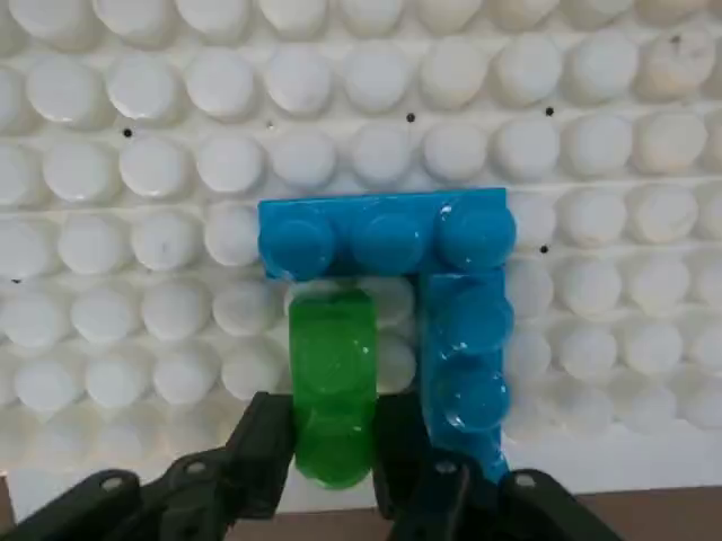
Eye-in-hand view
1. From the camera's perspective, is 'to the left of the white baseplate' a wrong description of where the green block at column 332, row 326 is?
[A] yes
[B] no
[A] yes
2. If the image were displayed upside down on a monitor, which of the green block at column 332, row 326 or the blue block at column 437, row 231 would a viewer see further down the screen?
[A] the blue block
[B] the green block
[A] the blue block
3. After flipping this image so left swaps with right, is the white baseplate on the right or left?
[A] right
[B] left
[A] right
